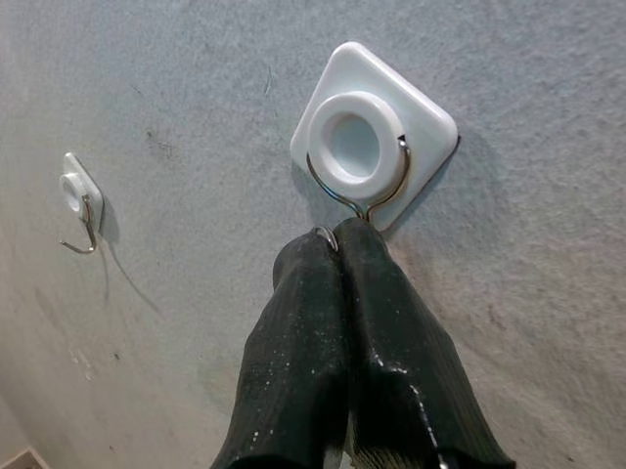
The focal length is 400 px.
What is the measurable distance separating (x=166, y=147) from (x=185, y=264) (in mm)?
62

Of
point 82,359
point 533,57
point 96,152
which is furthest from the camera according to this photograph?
point 82,359

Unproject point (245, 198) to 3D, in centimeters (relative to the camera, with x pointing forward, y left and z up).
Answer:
(15.8, 2.6, 1.3)

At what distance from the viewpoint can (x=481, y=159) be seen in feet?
0.316

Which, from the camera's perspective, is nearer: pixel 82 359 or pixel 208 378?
pixel 208 378

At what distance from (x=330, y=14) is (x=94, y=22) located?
0.440ft

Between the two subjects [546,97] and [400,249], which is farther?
[400,249]

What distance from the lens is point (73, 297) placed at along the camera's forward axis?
0.359 metres

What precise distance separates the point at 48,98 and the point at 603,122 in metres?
0.282

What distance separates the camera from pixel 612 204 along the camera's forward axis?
82 millimetres

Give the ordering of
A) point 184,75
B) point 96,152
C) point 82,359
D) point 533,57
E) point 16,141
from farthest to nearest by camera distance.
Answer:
point 82,359 > point 16,141 > point 96,152 > point 184,75 > point 533,57

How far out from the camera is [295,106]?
0.126 meters

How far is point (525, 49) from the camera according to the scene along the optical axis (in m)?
0.082

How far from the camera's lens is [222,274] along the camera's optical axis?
18.9 cm

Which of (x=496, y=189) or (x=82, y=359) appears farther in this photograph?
(x=82, y=359)

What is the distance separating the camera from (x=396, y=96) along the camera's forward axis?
100mm

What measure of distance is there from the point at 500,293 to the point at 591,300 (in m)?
0.020

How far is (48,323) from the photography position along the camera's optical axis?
462 millimetres

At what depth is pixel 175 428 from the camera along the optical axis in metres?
0.309

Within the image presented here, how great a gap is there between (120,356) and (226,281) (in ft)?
0.672

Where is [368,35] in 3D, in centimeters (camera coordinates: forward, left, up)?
(10.3, -1.5, 5.1)

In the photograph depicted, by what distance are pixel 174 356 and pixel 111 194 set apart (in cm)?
11.1

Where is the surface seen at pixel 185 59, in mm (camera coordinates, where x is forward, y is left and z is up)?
(151, 48, 66)
